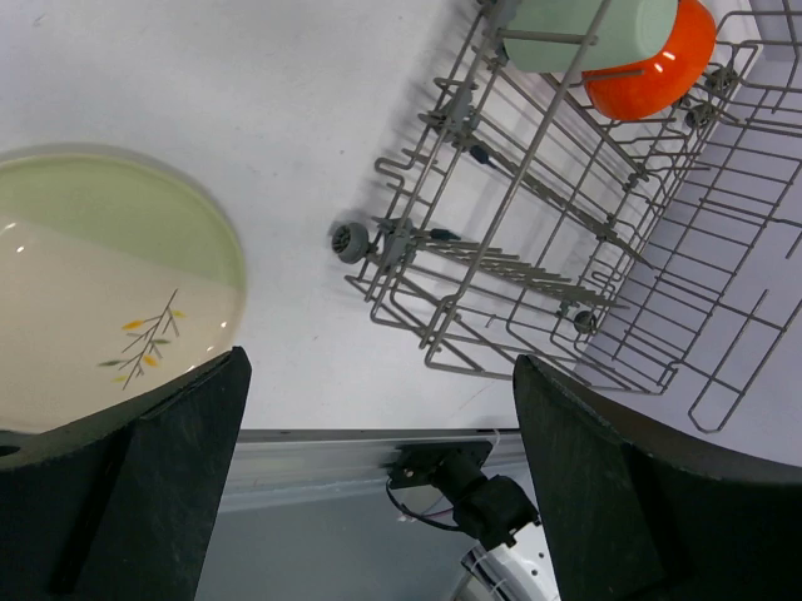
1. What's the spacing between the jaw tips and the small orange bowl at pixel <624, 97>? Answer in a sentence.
I estimate 0.396 m.
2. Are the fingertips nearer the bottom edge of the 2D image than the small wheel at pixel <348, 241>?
Yes.
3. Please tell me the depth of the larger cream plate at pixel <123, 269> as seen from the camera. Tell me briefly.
0.338 m or so.
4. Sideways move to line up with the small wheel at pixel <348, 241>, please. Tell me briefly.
Roughly 0.039 m left.
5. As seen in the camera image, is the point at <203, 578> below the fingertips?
Yes.
